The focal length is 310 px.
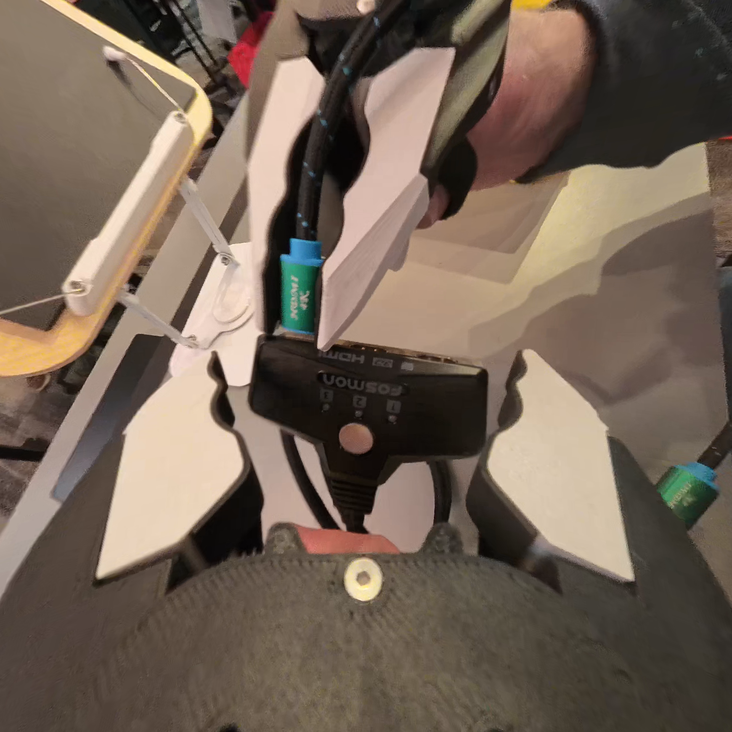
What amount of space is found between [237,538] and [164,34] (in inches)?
123.12

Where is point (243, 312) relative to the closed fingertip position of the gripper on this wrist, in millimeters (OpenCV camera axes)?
(-164, -61, 270)

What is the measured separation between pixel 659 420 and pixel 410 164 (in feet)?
0.830

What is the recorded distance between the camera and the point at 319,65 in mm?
118

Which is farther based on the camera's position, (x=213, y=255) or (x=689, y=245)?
(x=213, y=255)

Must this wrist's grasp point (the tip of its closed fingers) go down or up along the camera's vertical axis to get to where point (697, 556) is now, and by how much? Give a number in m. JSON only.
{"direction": "down", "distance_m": 0.045}

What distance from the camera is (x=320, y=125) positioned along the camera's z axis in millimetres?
94

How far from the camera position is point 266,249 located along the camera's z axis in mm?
108

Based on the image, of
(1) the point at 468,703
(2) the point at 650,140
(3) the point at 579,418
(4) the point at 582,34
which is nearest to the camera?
(1) the point at 468,703

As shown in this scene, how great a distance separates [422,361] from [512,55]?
0.419 feet

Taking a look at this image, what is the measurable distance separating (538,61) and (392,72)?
0.246 feet

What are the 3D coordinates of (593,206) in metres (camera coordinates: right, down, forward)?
(0.220, -0.154, 0.298)

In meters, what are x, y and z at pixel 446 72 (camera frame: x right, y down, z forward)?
(0.025, -0.091, 0.095)

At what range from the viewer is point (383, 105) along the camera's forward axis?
101mm

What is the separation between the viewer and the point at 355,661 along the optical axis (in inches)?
1.61

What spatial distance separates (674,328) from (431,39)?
26.8cm

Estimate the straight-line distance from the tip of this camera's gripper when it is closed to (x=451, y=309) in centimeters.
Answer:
19.7

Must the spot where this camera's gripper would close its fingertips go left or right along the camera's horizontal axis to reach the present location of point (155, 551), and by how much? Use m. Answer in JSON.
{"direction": "left", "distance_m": 0.039}

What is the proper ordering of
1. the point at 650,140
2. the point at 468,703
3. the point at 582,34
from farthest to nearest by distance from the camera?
the point at 650,140
the point at 582,34
the point at 468,703

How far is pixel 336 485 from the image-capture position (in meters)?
0.130

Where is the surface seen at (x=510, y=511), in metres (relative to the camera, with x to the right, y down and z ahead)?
(0.029, 0.030, 0.062)

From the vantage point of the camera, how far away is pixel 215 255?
503 mm

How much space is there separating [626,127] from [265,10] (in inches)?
146.59

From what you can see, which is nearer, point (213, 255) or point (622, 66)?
point (622, 66)

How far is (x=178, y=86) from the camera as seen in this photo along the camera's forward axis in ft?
1.031

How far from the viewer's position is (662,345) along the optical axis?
23.5 cm

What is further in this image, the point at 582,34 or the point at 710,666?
the point at 582,34
